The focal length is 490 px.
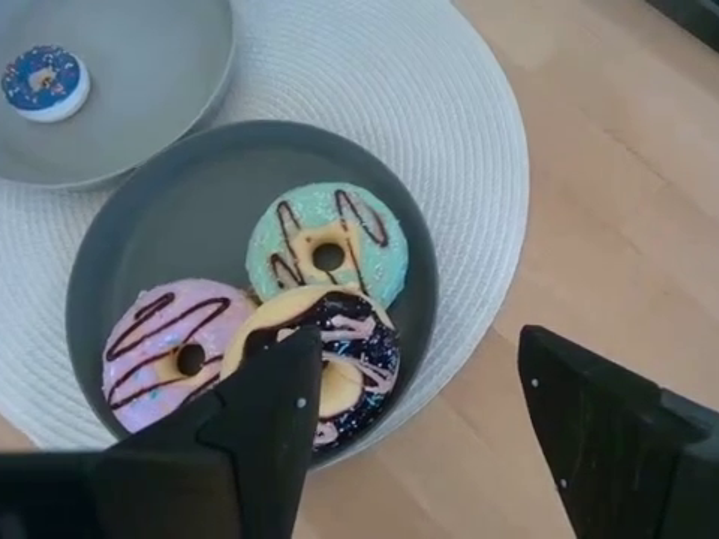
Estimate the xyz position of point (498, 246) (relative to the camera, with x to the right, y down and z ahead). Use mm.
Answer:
(80, -13, 275)

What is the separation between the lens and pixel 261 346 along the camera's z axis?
0.195m

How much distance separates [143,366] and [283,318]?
0.281 feet

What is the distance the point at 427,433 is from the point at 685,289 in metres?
0.164

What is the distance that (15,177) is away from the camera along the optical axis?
296 millimetres

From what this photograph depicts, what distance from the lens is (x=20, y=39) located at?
34.1 centimetres

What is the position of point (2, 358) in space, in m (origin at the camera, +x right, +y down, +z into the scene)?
(-0.198, 0.050, 0.278)

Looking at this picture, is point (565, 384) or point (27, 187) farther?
point (27, 187)

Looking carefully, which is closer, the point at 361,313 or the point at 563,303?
the point at 361,313

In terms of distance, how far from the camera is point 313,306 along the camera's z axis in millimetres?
202

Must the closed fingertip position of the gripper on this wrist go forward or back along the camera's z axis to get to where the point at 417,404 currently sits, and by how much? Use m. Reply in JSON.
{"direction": "forward", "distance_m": 0.145}

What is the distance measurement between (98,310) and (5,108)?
0.535 ft

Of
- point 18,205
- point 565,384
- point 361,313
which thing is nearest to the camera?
point 565,384

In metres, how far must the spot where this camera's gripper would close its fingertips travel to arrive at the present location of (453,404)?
0.157

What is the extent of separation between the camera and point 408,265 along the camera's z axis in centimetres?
25.4

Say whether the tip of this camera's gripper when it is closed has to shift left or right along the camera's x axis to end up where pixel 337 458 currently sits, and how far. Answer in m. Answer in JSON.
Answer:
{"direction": "left", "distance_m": 0.027}

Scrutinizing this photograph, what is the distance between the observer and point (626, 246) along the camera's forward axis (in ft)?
0.884

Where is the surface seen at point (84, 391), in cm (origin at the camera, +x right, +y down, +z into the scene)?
(-13.6, 6.1, 24.6)

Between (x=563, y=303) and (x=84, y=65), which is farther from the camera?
(x=84, y=65)

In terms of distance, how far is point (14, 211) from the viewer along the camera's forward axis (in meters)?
0.305

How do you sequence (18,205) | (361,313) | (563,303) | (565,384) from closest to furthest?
(565,384) < (361,313) < (563,303) < (18,205)

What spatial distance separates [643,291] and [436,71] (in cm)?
18.5

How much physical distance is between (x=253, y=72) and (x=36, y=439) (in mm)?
249

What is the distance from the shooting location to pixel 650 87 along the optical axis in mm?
298

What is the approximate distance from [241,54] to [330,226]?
0.158m

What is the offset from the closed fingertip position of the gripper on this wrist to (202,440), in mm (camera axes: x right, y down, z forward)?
(-35, 2, -49)

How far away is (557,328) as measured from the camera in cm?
25.9
